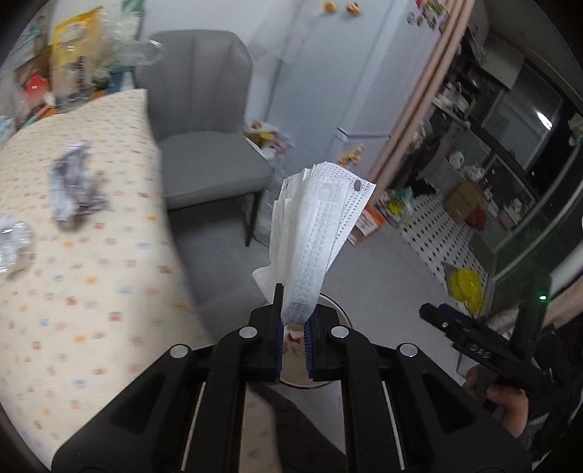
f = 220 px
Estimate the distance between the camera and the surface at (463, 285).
1241 millimeters
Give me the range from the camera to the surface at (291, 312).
91 millimeters
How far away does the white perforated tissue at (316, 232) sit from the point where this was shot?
89 millimeters
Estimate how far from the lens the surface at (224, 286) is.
907 millimeters
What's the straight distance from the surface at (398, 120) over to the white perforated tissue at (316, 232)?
1224 millimeters
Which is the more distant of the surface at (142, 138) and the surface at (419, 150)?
The surface at (419, 150)
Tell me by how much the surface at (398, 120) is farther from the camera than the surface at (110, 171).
805 millimeters
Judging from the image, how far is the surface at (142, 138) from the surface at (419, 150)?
1678 millimeters
